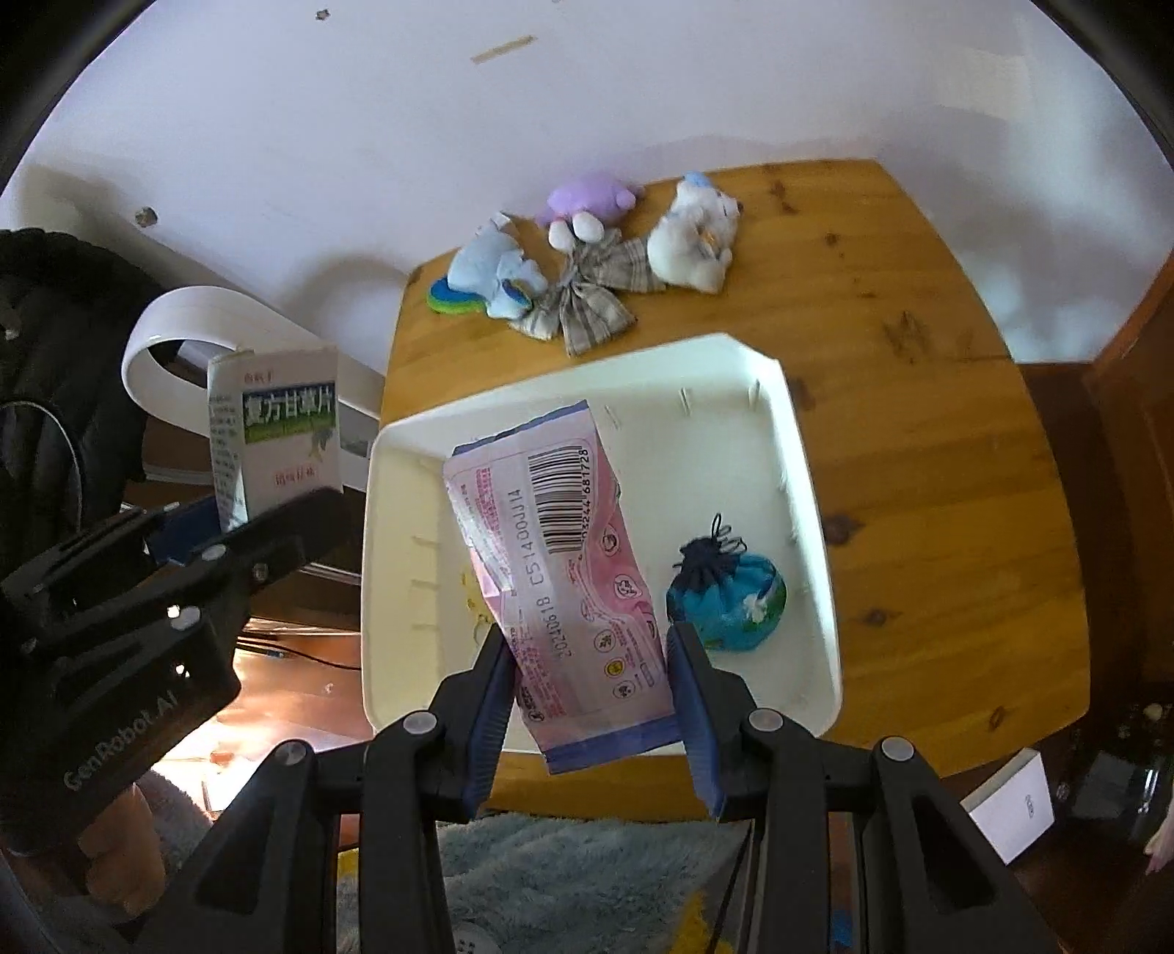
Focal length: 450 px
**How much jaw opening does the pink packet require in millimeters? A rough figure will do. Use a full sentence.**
The pink packet is approximately 37mm in width.

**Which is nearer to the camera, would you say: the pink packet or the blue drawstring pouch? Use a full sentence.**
Comparing the pink packet and the blue drawstring pouch, the smaller distance from the camera belongs to the pink packet.

